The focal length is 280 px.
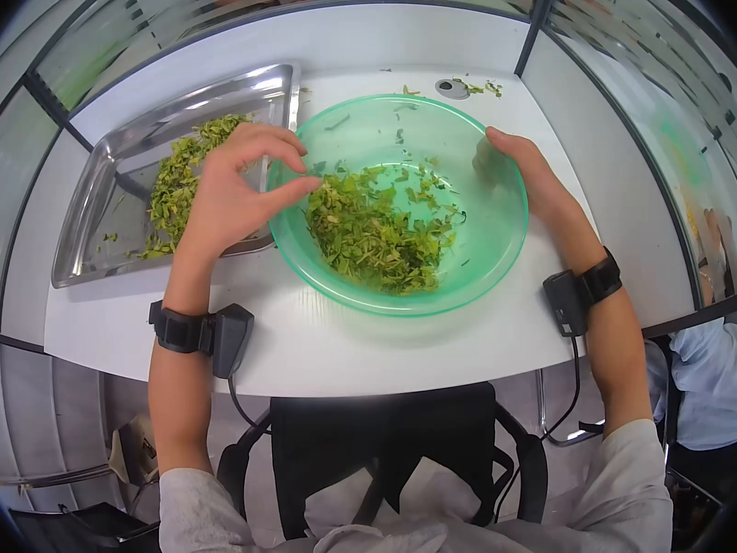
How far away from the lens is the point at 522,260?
277 mm

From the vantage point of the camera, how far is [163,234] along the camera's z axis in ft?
1.016

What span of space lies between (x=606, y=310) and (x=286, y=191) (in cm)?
32.5

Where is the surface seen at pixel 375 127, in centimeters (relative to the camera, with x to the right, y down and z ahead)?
(1.0, -19.9, 34.0)

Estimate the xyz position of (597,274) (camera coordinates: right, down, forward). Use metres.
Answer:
(0.235, 0.000, 0.218)

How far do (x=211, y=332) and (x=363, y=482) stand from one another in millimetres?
348

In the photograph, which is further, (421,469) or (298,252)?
(421,469)

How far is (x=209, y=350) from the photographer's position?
0.735 ft

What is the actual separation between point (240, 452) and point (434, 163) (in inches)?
19.83

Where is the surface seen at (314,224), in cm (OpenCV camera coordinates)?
(-5.5, -5.2, 27.8)

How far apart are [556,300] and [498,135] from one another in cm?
17.6

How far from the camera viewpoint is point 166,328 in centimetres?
19.4

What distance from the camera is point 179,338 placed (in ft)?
0.655

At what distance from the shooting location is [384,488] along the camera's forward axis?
35.6cm

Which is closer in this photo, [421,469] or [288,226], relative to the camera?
[288,226]

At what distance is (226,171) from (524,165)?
258 mm

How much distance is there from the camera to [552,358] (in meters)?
0.249

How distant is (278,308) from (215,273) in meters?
0.097

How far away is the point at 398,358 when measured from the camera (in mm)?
258

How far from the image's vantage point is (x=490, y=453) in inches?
15.85
